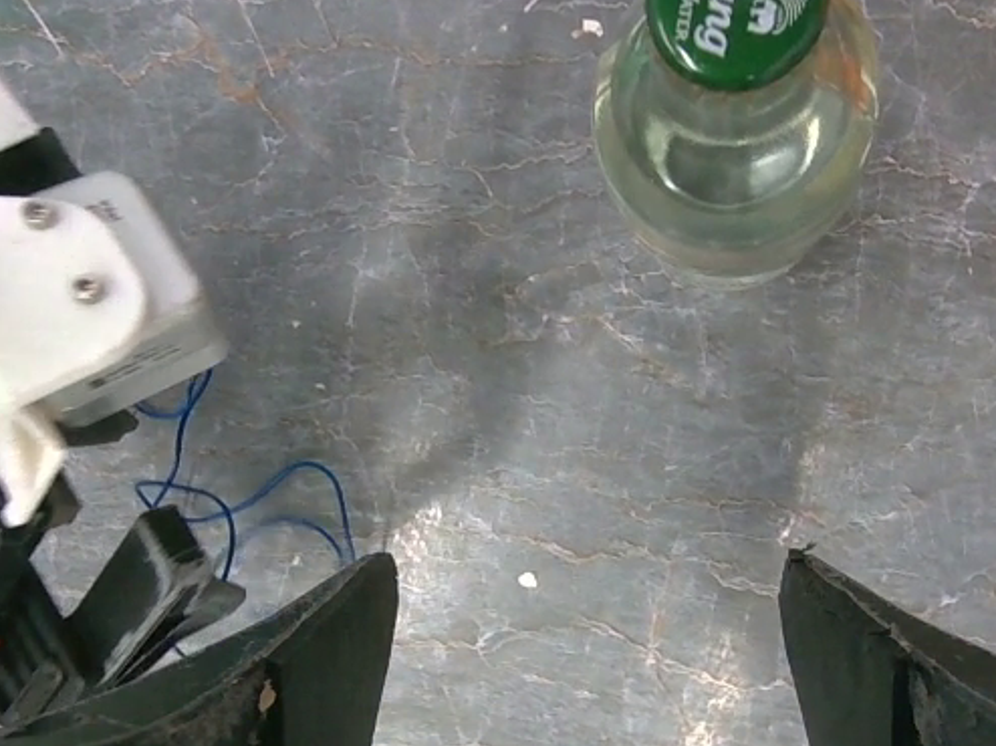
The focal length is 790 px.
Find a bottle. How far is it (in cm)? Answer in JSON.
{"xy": [736, 103], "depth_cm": 12.2}
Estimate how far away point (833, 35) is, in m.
0.139
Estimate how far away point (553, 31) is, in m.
0.277
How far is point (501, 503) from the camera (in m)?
0.308
